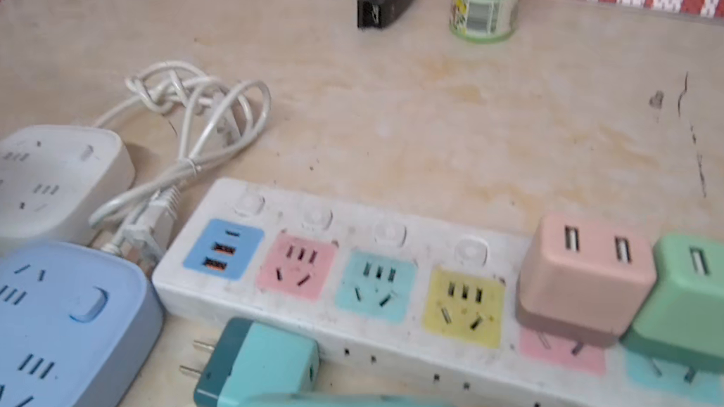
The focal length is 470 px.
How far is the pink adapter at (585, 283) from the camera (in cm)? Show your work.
Physical size ≈ 4.4 cm
Opposite edges: (573, 331), (602, 221)
Size in pixels = √((602 - 573)² + (331 - 221)²) = 114 px
Depth = focal length × physical size / size in pixels = 470 × 4.4 / 114 = 18.1 cm
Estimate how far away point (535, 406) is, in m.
0.201
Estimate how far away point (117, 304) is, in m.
0.231
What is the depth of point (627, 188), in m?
0.305
